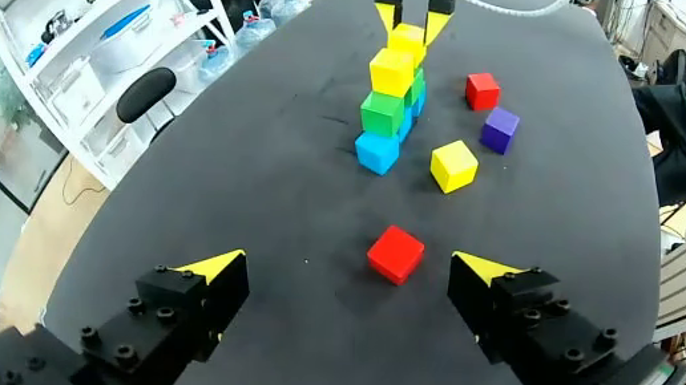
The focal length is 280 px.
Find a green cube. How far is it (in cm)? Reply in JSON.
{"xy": [382, 113], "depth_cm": 23.6}
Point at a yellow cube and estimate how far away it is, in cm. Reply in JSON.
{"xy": [454, 161], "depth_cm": 22.7}
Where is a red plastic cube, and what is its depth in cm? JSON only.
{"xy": [396, 252], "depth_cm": 18.7}
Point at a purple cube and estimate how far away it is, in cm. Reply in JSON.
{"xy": [500, 126], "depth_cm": 24.1}
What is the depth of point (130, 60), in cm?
104.8
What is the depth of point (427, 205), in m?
0.238
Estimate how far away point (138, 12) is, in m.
1.022
